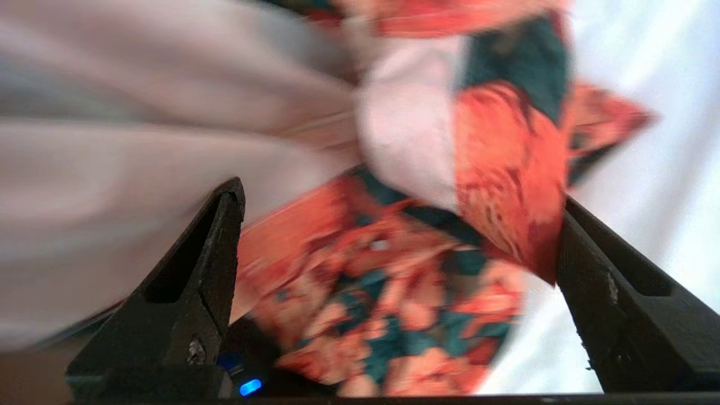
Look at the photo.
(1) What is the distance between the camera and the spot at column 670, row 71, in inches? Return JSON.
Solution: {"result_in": 10.9}
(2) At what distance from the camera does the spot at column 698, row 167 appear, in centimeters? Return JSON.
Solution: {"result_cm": 28.0}
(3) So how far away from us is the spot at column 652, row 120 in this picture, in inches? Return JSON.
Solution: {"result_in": 11.3}
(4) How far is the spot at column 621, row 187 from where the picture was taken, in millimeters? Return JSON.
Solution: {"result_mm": 302}
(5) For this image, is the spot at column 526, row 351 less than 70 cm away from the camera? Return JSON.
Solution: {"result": true}
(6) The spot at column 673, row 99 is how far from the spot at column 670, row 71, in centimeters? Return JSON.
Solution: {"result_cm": 2.1}
